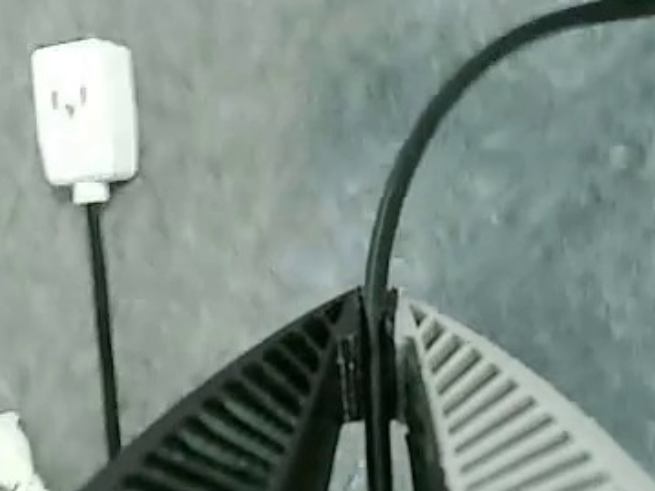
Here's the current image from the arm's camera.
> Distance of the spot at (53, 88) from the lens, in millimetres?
The camera is 295 mm from the spot at (53, 88).
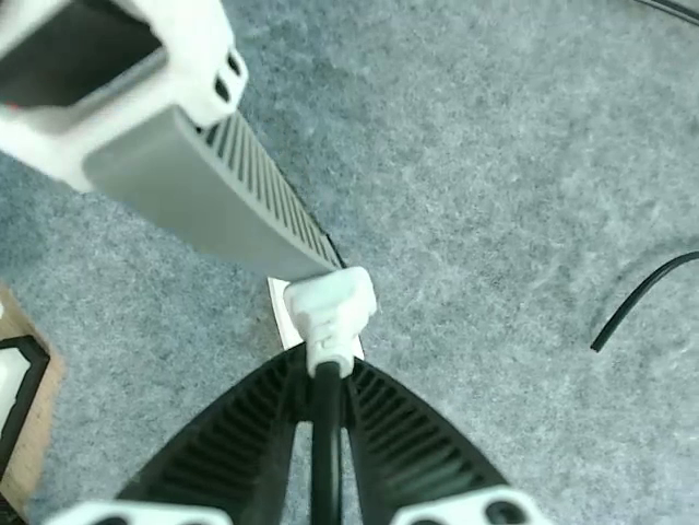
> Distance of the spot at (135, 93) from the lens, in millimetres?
The camera is 80 mm from the spot at (135, 93).
